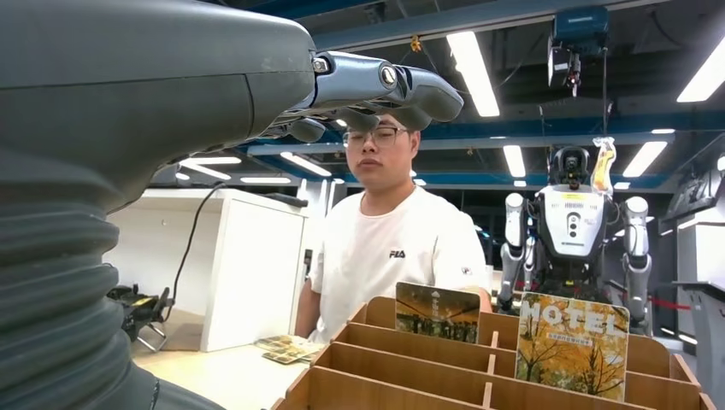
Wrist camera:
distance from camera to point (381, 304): 27 centimeters
